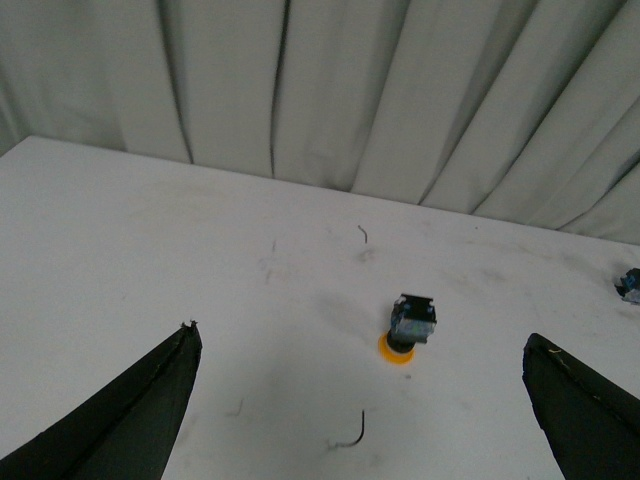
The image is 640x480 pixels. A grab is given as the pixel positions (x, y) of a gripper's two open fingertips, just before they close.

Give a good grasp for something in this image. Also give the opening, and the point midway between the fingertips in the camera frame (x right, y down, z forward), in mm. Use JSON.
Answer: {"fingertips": [[391, 302], [424, 355]], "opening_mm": 63, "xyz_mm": [84, 79, 386]}

